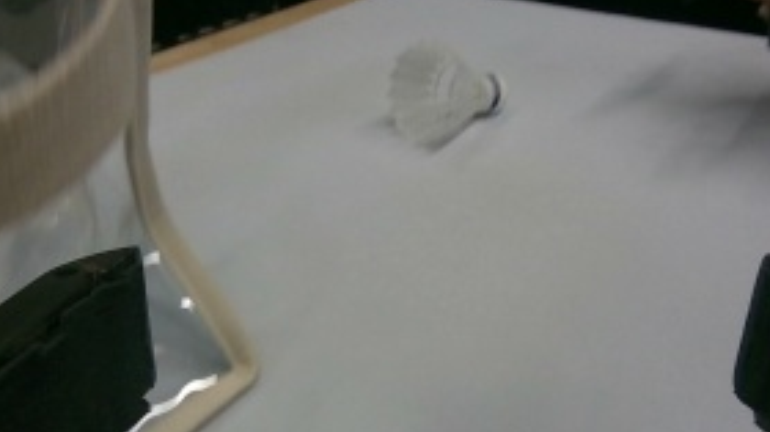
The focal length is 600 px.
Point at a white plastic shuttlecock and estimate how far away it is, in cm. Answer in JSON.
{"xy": [441, 92], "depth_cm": 37.8}
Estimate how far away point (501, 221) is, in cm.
31.3
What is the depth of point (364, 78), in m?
0.475
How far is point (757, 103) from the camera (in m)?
0.423
